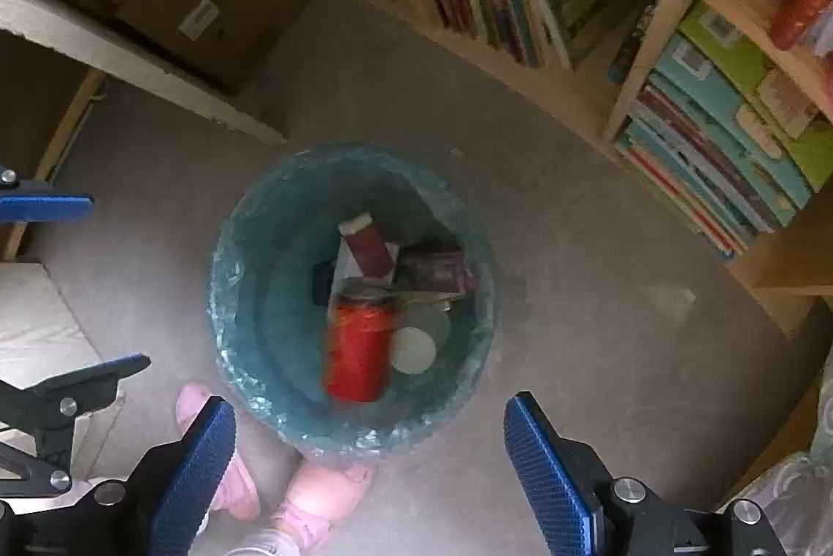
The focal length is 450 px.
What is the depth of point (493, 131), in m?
0.547
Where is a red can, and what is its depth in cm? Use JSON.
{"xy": [361, 329], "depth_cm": 42.4}
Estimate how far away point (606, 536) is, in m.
0.064
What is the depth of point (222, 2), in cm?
49.6
